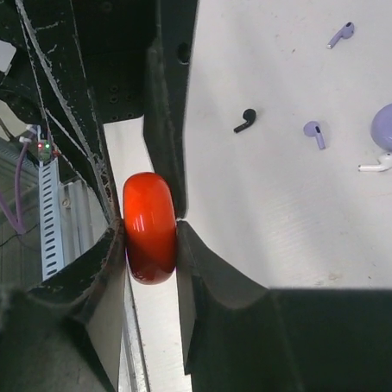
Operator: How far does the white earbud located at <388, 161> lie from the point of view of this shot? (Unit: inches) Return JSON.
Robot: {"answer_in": 12.1}
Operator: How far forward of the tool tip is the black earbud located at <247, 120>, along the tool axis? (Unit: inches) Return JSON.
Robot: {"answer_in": 8.9}
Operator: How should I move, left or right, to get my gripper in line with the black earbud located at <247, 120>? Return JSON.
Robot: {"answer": "right"}
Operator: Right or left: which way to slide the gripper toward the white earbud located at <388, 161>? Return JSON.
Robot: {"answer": "right"}
